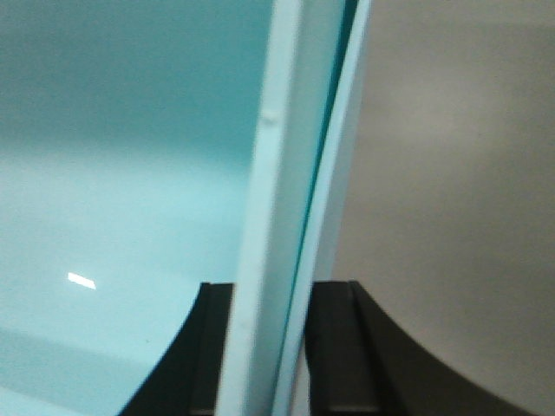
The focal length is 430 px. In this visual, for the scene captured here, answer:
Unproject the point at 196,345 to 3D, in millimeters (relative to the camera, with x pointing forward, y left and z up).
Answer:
(84, 16, -30)

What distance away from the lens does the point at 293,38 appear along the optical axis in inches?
2.73

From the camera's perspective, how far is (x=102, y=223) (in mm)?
211

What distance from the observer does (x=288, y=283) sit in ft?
0.319

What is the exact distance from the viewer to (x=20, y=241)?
0.710 ft

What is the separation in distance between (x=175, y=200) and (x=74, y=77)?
76mm

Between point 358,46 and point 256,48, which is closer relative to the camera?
point 358,46

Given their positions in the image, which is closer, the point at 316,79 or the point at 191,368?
the point at 191,368

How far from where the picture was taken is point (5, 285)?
0.216 metres

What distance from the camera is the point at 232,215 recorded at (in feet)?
0.755

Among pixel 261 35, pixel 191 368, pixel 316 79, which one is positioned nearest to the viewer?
pixel 191 368

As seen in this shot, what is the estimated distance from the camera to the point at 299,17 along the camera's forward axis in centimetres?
7.0

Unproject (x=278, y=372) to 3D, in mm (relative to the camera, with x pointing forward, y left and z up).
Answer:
(97, 0, -40)

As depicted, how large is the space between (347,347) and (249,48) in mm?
163

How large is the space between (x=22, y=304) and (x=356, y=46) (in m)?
0.203

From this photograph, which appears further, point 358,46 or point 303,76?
point 358,46

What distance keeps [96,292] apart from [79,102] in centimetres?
9.3

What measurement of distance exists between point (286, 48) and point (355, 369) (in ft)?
0.195

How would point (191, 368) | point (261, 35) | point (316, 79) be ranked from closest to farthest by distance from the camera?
point (191, 368)
point (316, 79)
point (261, 35)

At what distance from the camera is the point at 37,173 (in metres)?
0.214

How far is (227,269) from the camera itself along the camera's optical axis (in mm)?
225

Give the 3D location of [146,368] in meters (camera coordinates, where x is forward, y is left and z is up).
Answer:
(0.215, 0.065, -0.088)

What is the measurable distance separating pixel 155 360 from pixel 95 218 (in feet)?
0.254
